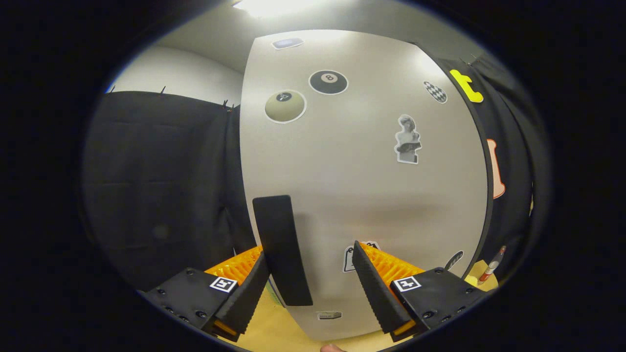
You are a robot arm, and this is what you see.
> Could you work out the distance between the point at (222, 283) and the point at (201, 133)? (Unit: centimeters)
It's about 108.6 centimeters.
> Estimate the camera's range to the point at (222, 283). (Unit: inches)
About 2.4 inches.
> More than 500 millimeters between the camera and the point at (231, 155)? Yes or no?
Yes.
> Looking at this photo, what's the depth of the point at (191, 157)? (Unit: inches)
Maybe 27.9 inches.
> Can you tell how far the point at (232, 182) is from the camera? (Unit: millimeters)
It's about 848 millimeters away.
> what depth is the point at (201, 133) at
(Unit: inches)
I'd estimate 30.9 inches.
